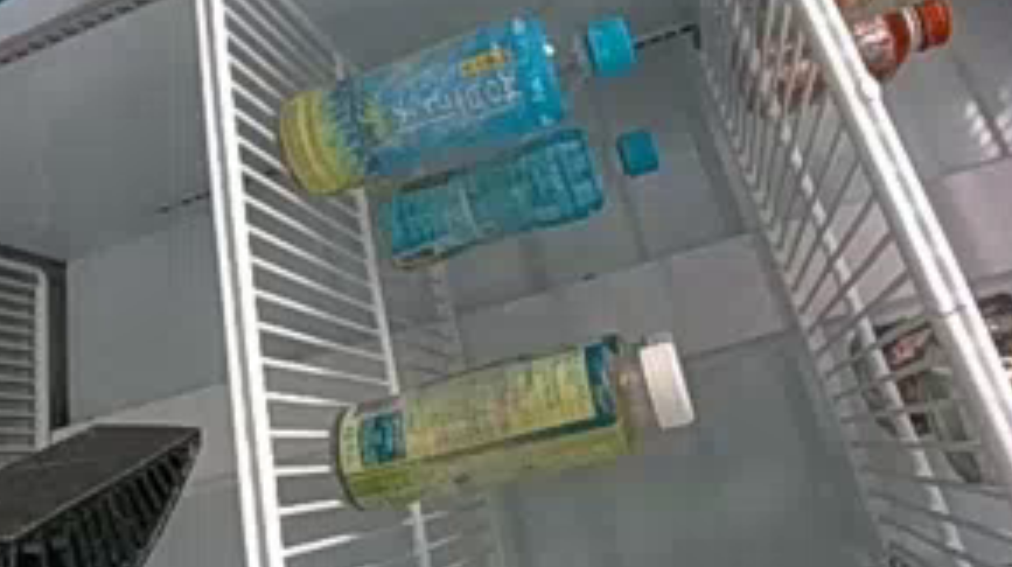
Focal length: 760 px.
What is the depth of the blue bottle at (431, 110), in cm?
42.5
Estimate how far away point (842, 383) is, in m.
0.569
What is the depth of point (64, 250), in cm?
83.0
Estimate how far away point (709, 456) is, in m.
0.609
